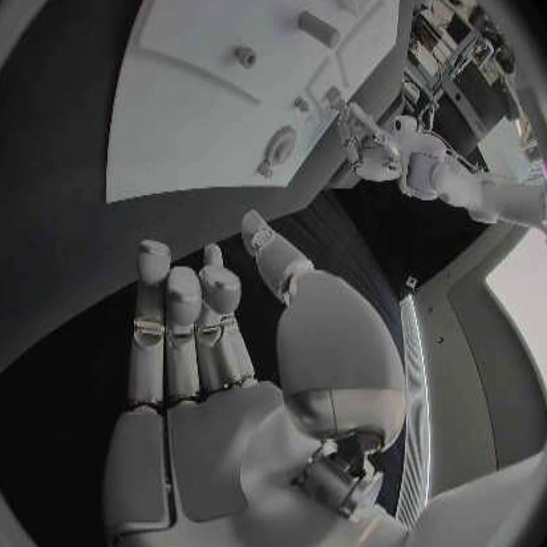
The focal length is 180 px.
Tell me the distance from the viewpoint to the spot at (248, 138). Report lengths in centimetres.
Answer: 20.2 centimetres.
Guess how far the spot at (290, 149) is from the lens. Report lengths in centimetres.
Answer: 26.2 centimetres.
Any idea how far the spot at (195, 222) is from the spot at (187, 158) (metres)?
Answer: 0.124 metres.
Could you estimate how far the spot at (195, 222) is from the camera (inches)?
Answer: 10.7 inches.
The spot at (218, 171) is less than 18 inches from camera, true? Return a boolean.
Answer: True
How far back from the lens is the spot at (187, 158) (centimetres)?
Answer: 15.8 centimetres.
